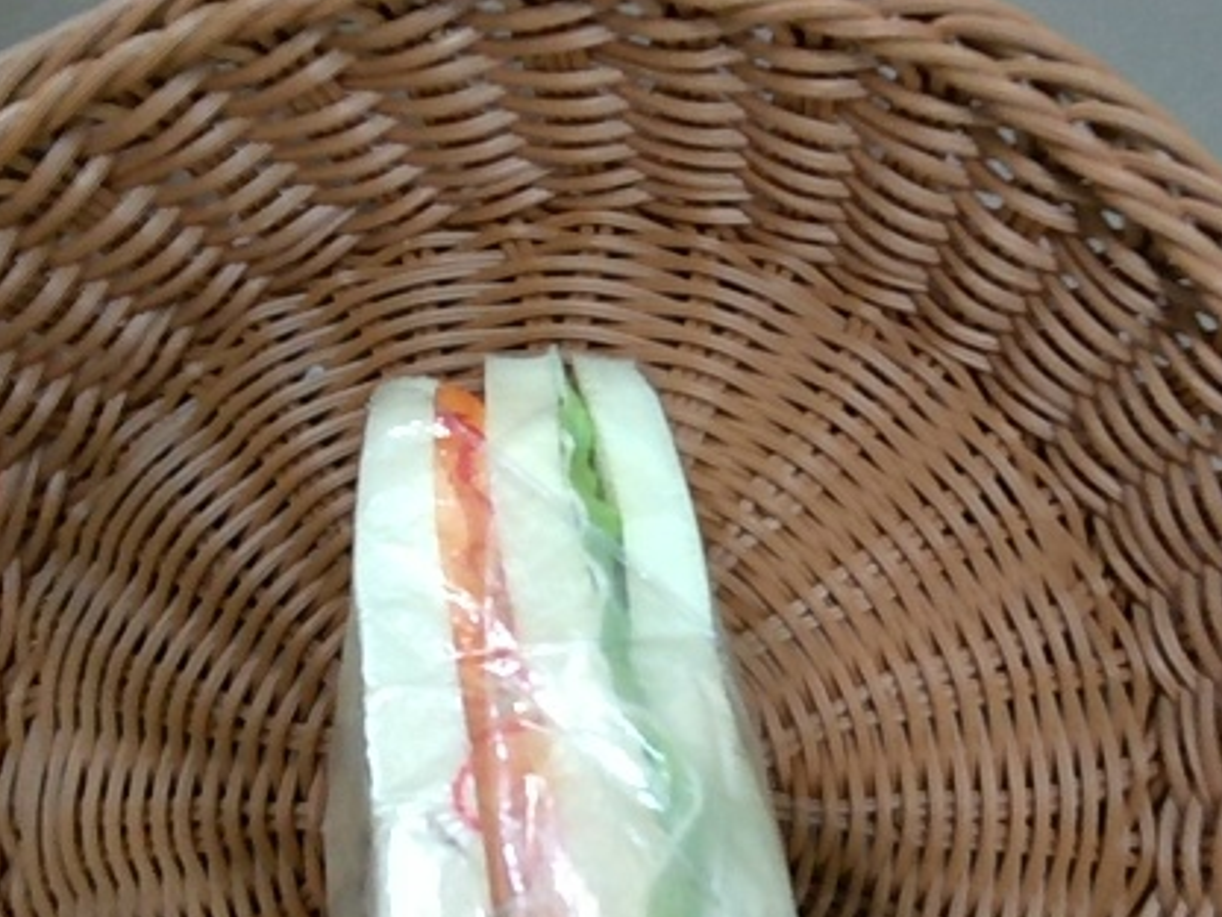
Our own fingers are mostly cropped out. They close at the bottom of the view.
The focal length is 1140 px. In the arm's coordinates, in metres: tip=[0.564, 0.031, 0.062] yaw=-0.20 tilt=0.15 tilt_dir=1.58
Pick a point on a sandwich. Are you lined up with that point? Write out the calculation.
Sandwich: at (562, 839)
Spot straight below the gripper: (597, 896)
Gap right in the picture ≈ 0.000 m
Gap up in the picture ≈ 0.018 m
Picture right, in the arm's axes = (cos(yaw), sin(yaw)) = (cos(-0.20), sin(-0.20)) = (0.980, -0.199)
Picture up, in the arm's axes = (-sin(yaw), cos(yaw)) = (0.199, 0.980)
Move = gap right × picture right + gap up × picture up = 0.000 × (0.980, -0.199) + 0.018 × (0.199, 0.980) = (0.004, 0.018) m
Goal = tip + move = (0.564, 0.031) + (0.004, 0.018) = (0.568, 0.049) m
Length of the move = √(0.004² + 0.018²) = 0.018 m
Lined up (within 0.02 m)? 0.018 < 0.02, so yes
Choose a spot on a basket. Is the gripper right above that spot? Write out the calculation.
Basket: at (1114, 548)
Spot straight below the gripper: (597, 896)
Gap right in the picture ≈ 0.091 m
Gap up in the picture ≈ 0.048 m
Picture right, in the arm's axes = (cos(yaw), sin(yaw)) = (cos(-0.20), sin(-0.20)) = (0.980, -0.199)
Picture up, in the arm's axes = (-sin(yaw), cos(yaw)) = (0.199, 0.980)
Move = gap right × picture right + gap up × picture up = 0.091 × (0.980, -0.199) + 0.048 × (0.199, 0.980) = (0.099, 0.029) m
Goal = tip + move = (0.564, 0.031) + (0.099, 0.029) = (0.663, 0.060) m
Length of the move = √(0.099² + 0.029²) = 0.103 m
Lined up (within 0.02 m)? 0.103 ≥ 0.02, so no
